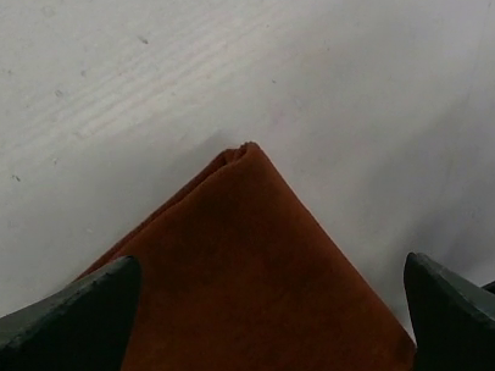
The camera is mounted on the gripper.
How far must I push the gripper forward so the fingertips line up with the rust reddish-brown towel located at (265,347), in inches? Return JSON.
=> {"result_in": 0.6}
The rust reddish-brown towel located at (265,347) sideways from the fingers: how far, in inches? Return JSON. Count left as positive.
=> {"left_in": 0.3}
